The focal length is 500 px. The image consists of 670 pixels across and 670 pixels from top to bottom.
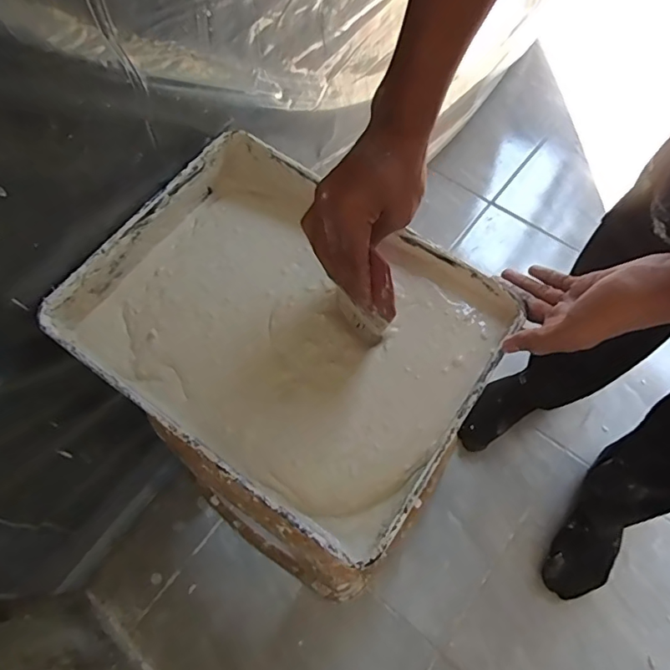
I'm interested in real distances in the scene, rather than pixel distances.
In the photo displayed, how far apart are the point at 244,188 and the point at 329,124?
200 mm

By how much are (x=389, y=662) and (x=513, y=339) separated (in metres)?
0.613

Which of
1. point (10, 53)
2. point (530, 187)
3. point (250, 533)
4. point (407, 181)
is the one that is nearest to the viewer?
point (10, 53)

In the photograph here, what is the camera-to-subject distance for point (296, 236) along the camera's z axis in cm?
51.6

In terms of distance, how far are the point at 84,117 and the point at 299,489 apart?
1.074ft

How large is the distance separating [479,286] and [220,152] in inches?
11.66

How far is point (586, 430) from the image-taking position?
906 mm

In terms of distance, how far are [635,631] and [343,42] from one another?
935mm

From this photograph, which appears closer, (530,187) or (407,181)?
(407,181)

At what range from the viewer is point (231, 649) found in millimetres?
767

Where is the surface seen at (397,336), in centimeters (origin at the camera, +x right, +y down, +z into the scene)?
(5.7, 0.1, 45.6)

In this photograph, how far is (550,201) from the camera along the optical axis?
1.083m

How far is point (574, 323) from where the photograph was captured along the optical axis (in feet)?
1.166

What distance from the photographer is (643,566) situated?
795 millimetres

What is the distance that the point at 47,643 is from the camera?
2.026 ft

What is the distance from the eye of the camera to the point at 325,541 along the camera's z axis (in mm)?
377

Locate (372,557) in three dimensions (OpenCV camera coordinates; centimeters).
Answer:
(2.8, 16.6, 37.2)

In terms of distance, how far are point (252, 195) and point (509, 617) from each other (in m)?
0.730

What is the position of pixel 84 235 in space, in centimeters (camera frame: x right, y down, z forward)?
(-21.9, -8.8, 43.8)

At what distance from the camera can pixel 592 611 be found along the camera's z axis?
77.3 cm

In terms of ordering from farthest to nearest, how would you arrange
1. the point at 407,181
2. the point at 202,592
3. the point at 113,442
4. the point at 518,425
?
the point at 518,425, the point at 202,592, the point at 113,442, the point at 407,181

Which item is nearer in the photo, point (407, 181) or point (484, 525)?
point (407, 181)
